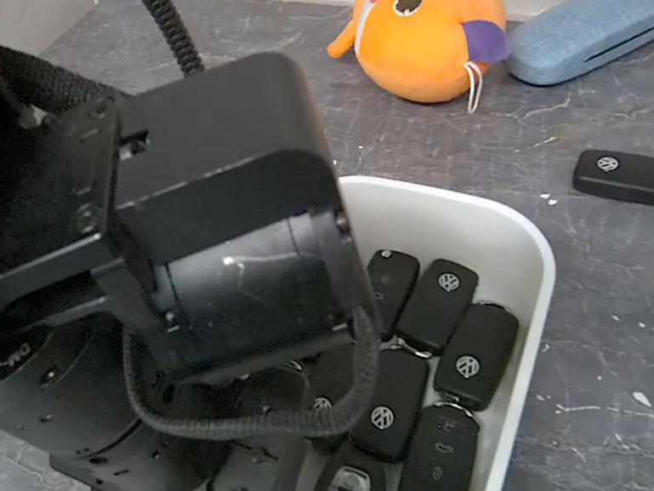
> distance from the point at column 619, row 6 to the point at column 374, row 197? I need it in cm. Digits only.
28.8
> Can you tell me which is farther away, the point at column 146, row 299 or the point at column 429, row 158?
point at column 429, row 158
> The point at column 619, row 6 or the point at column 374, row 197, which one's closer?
point at column 374, row 197
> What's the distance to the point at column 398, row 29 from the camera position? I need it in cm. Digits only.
46.9
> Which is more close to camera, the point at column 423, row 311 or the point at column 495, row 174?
point at column 423, row 311
